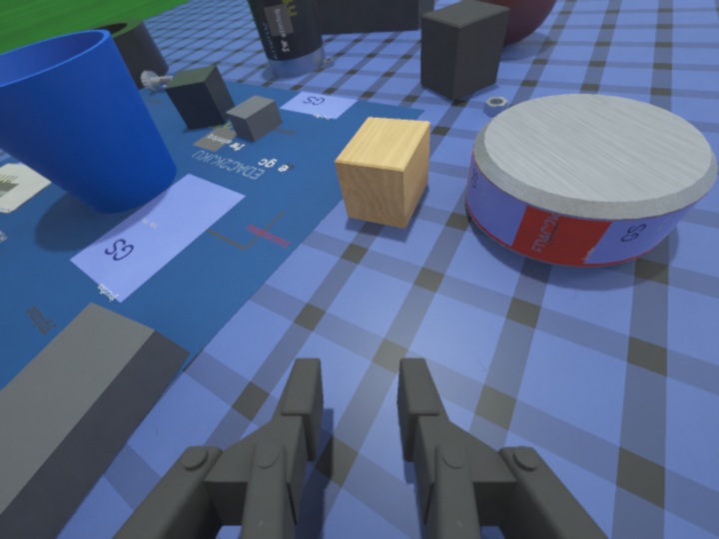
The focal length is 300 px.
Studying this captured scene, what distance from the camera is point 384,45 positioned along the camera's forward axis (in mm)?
318

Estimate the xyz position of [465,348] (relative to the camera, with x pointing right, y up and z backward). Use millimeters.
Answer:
(40, -30, -113)

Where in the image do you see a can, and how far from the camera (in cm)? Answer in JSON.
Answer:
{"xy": [586, 178], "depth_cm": 10.8}

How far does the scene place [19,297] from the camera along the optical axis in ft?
0.546

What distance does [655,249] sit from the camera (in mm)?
126

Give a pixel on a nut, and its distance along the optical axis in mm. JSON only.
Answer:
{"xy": [495, 106], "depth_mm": 200}

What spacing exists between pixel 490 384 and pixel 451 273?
4.8cm

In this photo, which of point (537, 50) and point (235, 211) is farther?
point (537, 50)

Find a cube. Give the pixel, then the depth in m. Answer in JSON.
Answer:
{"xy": [200, 97], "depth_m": 0.242}

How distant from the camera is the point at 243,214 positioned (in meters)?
0.182

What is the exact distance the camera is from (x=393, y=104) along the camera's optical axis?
23.7cm

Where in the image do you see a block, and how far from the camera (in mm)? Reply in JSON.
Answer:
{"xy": [384, 170], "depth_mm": 130}

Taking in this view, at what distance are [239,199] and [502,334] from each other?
0.548 feet

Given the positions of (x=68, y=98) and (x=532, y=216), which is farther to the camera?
(x=68, y=98)

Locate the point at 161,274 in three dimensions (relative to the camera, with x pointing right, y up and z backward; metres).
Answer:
(-0.106, -0.003, -0.161)

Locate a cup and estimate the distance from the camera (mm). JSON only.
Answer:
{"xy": [82, 122], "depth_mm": 157}

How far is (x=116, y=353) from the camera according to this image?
0.353 ft

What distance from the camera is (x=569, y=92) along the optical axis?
21.0 centimetres

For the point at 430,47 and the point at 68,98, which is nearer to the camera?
the point at 68,98

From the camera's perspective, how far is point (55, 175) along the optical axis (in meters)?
0.172

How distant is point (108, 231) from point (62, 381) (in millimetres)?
122

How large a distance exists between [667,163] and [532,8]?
0.202 m
